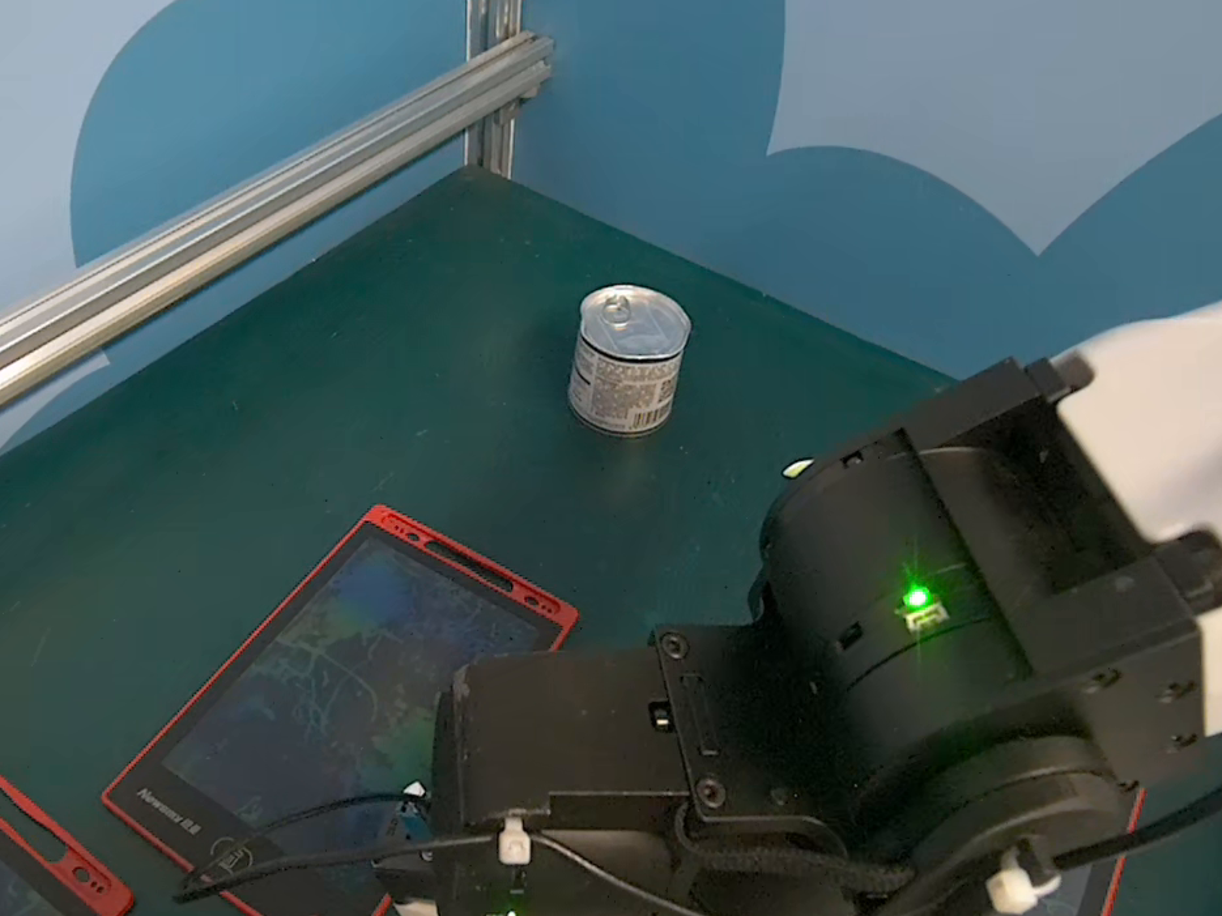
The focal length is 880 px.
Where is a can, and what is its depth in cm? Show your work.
Location: (633, 327)
Endpoints: (575, 351), (680, 369)
Apparent size = sqrt((680 - 575)**2 + (369 - 351)**2) = 107 px
Actual size ~ 6.7 cm
Depth = focal length * actual size / apparent size = 880 * 6.7 / 107 = 55.1 cm
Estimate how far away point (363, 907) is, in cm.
38.9
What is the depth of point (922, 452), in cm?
19.9
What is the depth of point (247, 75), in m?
0.583
